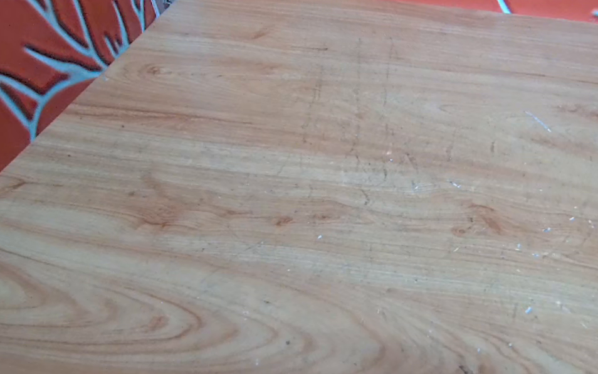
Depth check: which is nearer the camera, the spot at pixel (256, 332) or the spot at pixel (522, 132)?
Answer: The spot at pixel (256, 332), it seems.
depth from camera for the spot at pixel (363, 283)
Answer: 20.5 centimetres from the camera.
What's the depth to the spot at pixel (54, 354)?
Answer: 20.1 centimetres, roughly.
